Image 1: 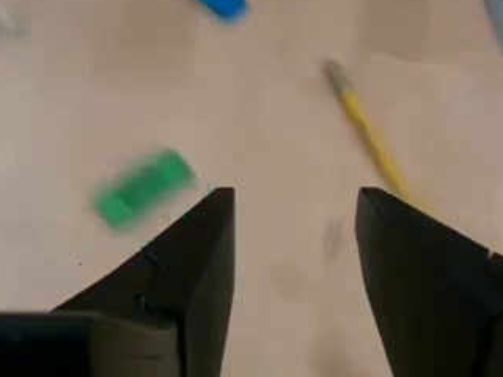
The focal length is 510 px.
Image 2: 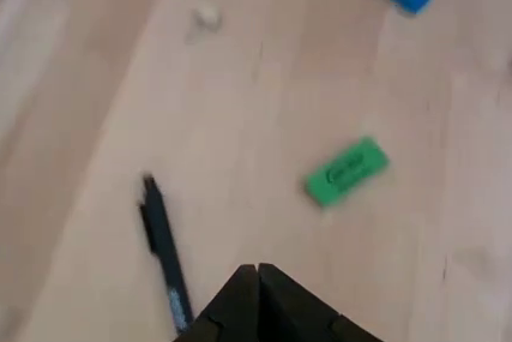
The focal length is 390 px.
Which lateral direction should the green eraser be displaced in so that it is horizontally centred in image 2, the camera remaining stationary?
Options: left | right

left

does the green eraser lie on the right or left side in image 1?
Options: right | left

left

